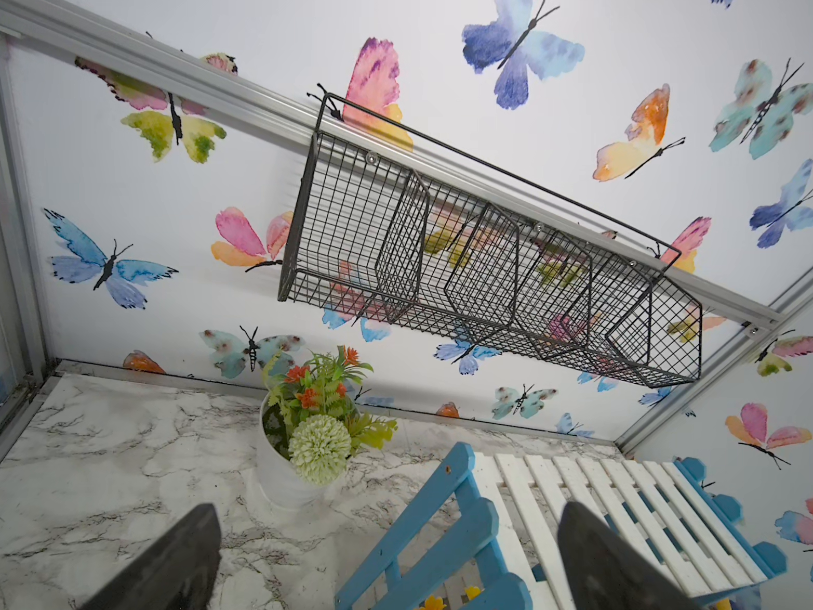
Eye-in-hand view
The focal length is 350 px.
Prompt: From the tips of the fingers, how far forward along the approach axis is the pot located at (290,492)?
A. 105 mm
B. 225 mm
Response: B

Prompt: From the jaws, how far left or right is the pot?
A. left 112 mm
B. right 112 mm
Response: A

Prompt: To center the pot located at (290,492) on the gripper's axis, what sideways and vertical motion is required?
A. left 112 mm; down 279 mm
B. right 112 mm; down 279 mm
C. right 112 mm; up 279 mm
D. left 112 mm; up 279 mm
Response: A

